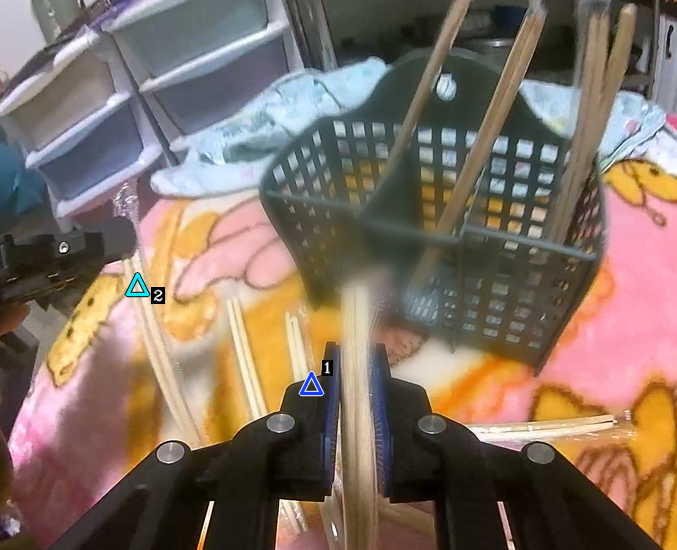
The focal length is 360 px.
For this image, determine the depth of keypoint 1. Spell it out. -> ten centimetres
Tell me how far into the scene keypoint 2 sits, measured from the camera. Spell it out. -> sixteen centimetres
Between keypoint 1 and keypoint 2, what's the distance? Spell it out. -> twelve centimetres
